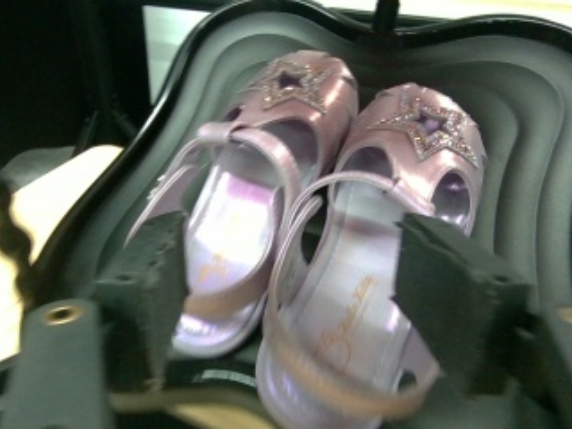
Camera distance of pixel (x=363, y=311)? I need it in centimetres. Approx. 17.8 centimetres
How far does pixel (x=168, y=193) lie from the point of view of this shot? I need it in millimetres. Approx. 171 millimetres
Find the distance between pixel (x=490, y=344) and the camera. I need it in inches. Approx. 3.0 inches
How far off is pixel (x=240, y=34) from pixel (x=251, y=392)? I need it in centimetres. Approx. 24.6 centimetres
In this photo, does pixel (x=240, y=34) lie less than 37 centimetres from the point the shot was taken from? Yes
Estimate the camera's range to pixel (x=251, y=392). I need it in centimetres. Approx. 16.3 centimetres
